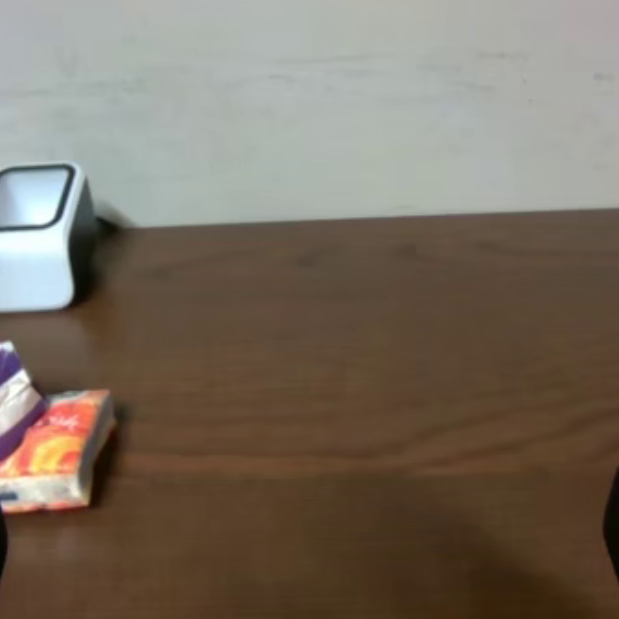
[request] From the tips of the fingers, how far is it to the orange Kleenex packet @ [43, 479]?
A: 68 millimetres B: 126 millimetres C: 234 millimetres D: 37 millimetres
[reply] C
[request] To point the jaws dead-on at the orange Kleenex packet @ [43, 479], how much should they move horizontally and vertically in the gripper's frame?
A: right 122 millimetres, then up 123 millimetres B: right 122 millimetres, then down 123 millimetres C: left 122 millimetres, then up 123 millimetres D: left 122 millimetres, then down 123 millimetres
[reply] D
